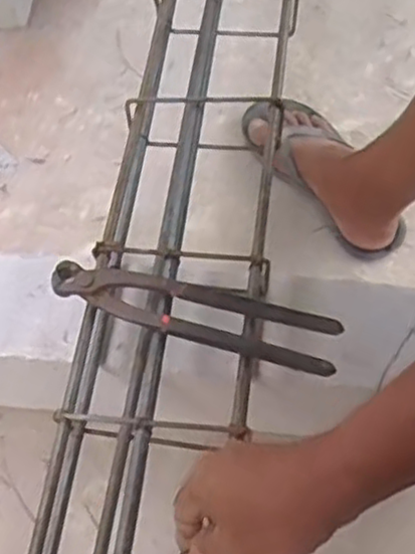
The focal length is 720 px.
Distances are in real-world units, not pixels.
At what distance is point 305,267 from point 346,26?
15.30 inches

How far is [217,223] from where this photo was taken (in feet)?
3.04

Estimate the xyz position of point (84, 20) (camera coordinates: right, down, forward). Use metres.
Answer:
(-0.190, -0.398, 1.081)

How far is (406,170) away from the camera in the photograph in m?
0.69

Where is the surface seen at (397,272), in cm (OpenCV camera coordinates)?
(22.5, -0.7, 85.4)

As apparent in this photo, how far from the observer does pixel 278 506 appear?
1.333 ft

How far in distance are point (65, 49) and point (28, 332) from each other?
1.869 feet

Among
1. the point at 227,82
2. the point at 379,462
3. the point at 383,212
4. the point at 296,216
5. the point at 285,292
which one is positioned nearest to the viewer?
the point at 379,462

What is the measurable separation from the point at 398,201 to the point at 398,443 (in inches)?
16.42

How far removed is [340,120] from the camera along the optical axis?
0.94 metres

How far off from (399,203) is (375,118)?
0.713 ft

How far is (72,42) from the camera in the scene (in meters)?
1.06

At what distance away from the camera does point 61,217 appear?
0.92 meters

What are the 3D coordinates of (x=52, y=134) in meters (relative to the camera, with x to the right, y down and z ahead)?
(-0.212, -0.197, 0.975)

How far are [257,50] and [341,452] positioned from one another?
0.69 metres

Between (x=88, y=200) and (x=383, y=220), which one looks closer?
(x=383, y=220)

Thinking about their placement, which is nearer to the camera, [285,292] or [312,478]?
[312,478]

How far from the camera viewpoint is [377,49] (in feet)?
3.33

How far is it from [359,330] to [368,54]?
55.3 cm

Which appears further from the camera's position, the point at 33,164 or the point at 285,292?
the point at 33,164

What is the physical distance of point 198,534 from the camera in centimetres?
47.4

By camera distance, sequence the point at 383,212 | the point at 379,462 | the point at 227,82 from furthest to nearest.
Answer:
the point at 227,82 > the point at 383,212 > the point at 379,462

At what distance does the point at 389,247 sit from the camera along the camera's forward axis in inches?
34.27
